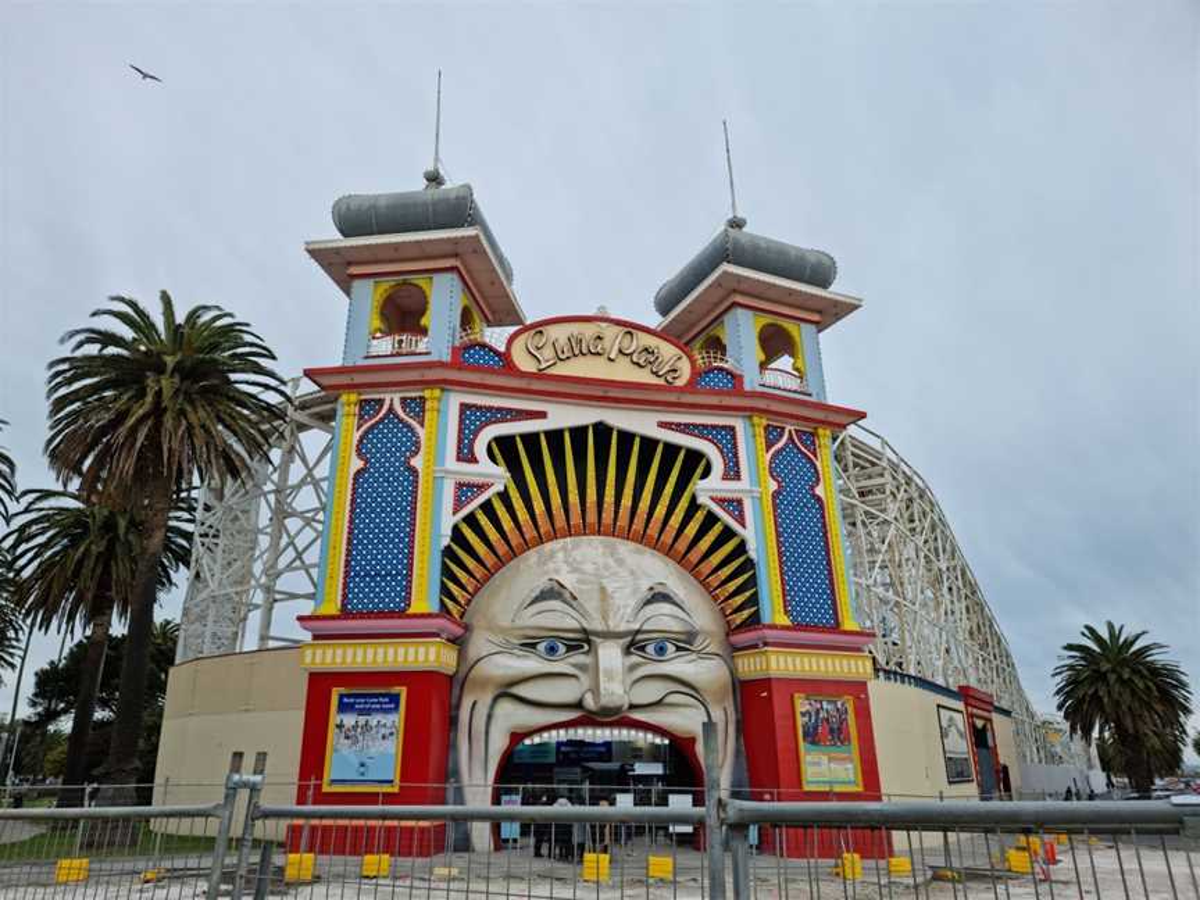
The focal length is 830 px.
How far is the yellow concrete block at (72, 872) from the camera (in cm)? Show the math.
Edge pixels: (54, 871), (89, 871)
Physical size ≈ 29.3 cm
Apparent size = 89 − 54 = 35 px
Depth = focal length × physical size / apparent size = 830 × 29.3 / 35 = 694.8 cm
